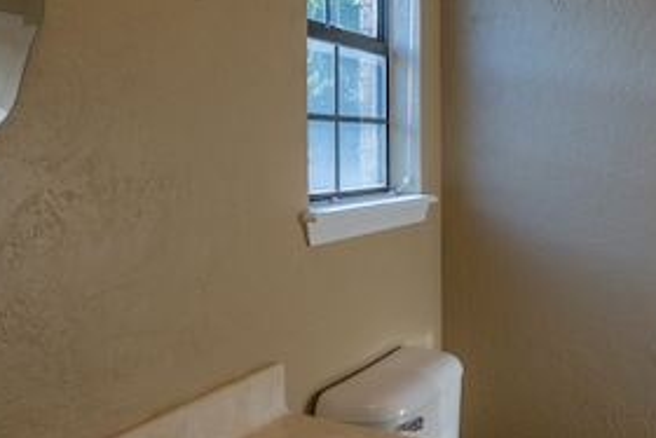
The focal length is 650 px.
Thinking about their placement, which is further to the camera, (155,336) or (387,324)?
(387,324)

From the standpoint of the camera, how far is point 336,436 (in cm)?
125

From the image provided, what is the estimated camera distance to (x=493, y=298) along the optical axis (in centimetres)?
199

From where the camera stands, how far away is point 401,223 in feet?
5.88

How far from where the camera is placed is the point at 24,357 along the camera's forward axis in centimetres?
95

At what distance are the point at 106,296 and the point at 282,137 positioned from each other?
0.48 meters

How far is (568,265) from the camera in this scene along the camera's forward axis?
6.09 feet

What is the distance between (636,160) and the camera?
5.64 feet

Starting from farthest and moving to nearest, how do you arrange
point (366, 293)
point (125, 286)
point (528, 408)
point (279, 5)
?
point (528, 408) > point (366, 293) > point (279, 5) > point (125, 286)

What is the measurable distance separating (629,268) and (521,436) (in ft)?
2.05

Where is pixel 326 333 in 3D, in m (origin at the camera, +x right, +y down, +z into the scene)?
(0.01, 0.26, 1.53)

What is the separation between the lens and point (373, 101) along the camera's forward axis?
1831mm

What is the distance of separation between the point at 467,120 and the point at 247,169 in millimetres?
939

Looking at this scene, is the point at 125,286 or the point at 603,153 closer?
the point at 125,286

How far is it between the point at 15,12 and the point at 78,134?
0.18 m

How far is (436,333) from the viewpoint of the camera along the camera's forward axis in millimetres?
2061

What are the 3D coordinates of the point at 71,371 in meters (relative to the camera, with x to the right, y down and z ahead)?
(-0.35, 0.21, 1.01)

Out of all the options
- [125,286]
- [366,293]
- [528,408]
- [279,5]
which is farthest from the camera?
[528,408]

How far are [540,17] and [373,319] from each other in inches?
39.4

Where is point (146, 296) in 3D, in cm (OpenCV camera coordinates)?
(-28, 12, 111)

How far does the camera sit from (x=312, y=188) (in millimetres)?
1578

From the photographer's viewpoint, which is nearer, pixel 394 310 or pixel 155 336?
pixel 155 336

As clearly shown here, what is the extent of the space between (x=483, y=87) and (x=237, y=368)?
115cm
